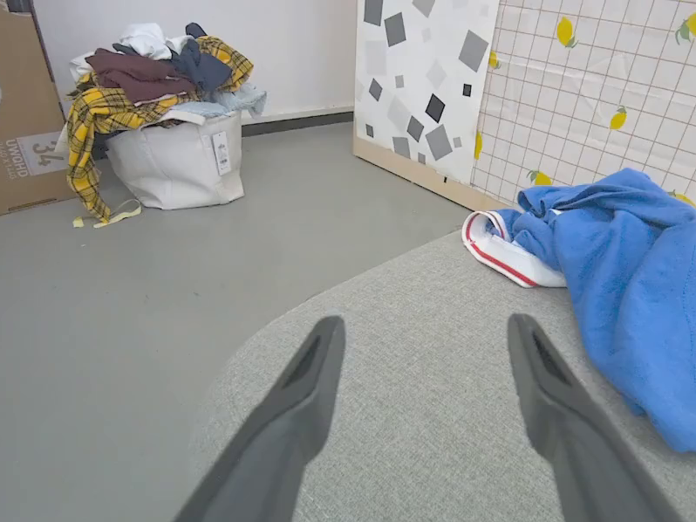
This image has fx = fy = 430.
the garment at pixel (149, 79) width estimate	10.4 cm
